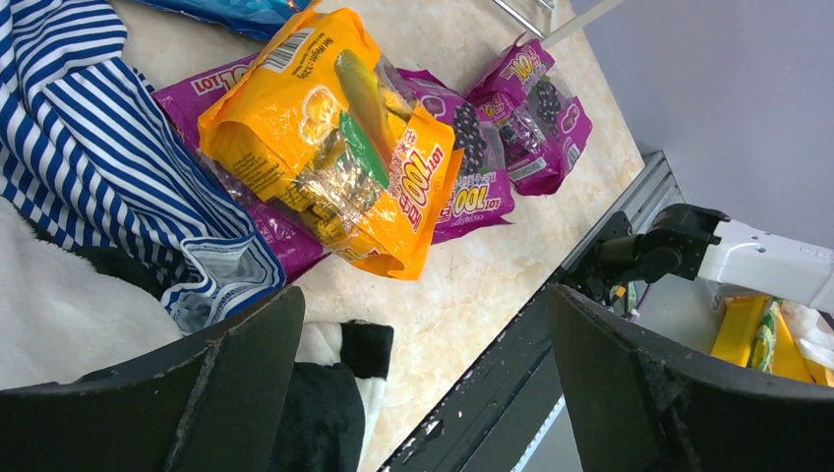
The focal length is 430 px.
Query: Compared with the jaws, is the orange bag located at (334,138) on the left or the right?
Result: left
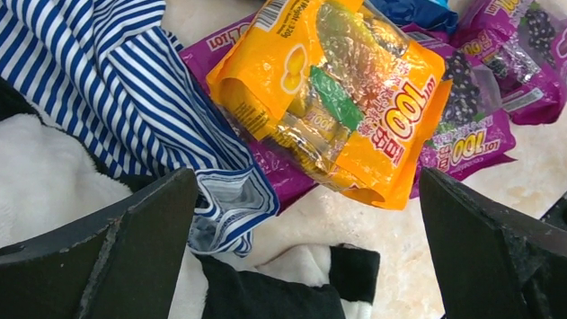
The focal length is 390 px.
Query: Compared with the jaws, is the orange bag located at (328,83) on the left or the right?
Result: right
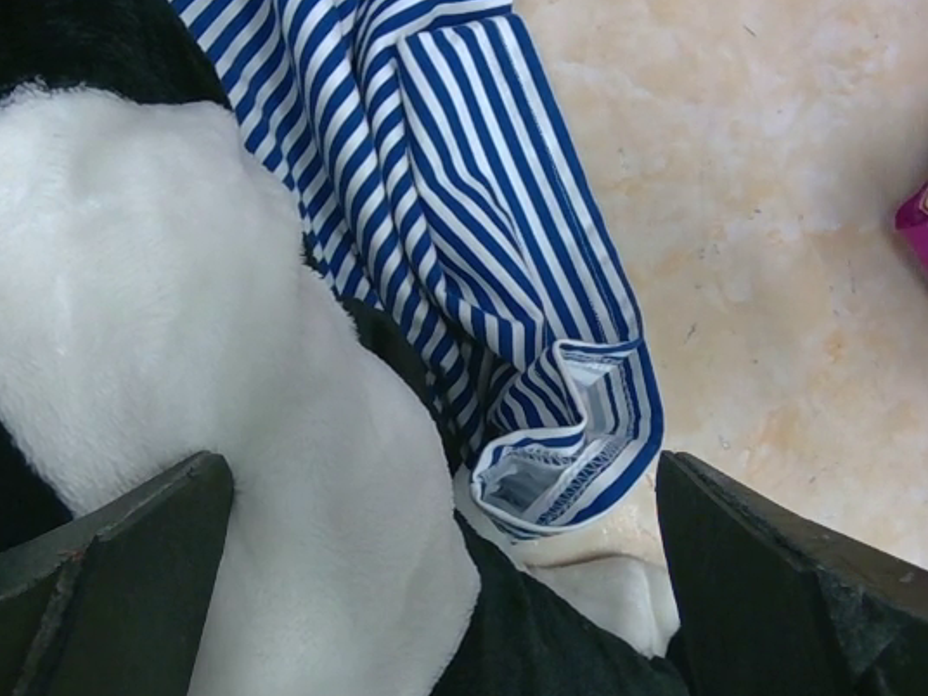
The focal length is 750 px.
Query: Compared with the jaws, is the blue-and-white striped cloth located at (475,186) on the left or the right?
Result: right
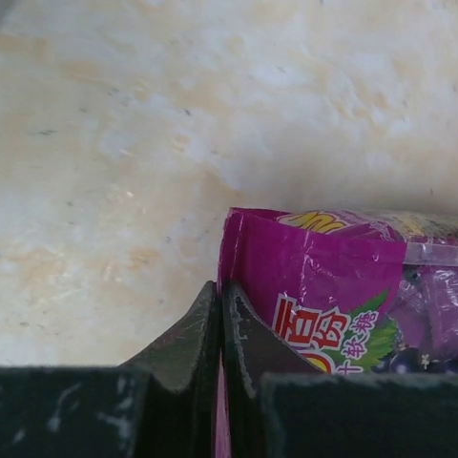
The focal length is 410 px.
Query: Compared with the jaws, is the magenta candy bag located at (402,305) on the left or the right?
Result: right
